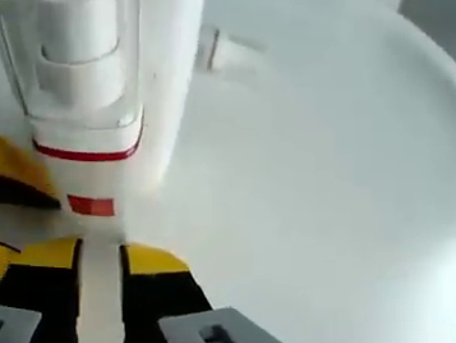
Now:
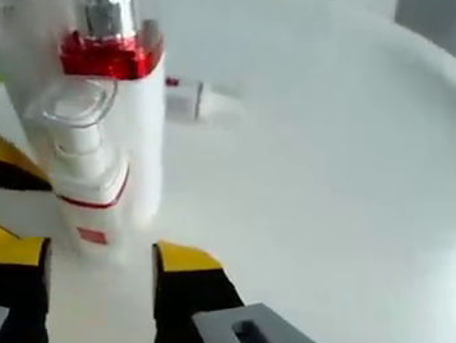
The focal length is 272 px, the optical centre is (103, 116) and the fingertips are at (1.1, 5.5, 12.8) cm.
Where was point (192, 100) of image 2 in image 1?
[207, 45]
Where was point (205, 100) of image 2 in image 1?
[220, 48]
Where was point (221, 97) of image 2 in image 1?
[237, 48]
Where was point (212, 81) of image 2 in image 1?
[229, 31]
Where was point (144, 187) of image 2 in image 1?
[161, 137]
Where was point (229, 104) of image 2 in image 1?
[244, 57]
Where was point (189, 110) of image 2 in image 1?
[204, 56]
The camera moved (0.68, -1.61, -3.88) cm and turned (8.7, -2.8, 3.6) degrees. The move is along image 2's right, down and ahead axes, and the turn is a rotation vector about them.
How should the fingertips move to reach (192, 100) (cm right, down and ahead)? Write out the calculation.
Match in image 1: (207, 45)
Lens distortion: too large to triangulate
Depth ≈ 23.9 cm
Right of the camera ≈ 8.1 cm
Down from the camera ≈ -1.5 cm
Offset = (right, down, depth) - fingertips = (8.1, -1.5, 23.9) - (1.1, 5.5, 12.8) = (7.0, -7.0, 11.1) cm
Between the fingers? no
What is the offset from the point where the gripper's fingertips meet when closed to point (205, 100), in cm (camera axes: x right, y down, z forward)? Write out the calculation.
Match in image 1: (220, 48)
Lens distortion: too large to triangulate
Depth ≈ 23.8 cm
Right of the camera ≈ 9.4 cm
Down from the camera ≈ -1.5 cm
Offset = (right, down, depth) - fingertips = (9.4, -1.5, 23.8) - (1.1, 5.5, 12.8) = (8.3, -7.0, 11.0) cm
Between the fingers? no
